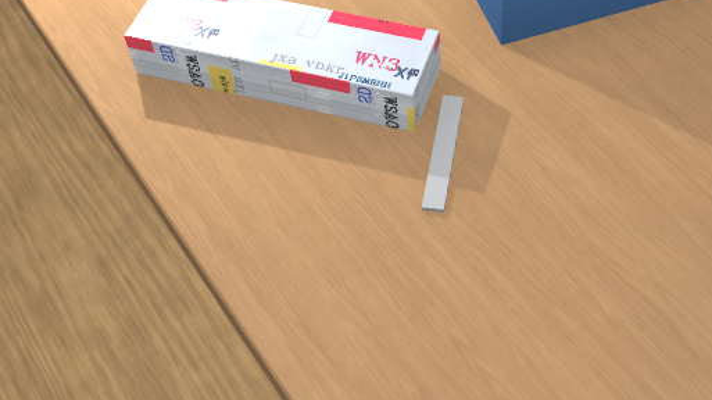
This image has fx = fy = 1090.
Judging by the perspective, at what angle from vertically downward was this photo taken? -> 37°
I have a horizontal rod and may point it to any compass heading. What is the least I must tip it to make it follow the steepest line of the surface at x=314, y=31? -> 0°
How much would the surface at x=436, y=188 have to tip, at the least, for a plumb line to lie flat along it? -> 90°
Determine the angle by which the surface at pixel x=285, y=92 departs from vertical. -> 0°
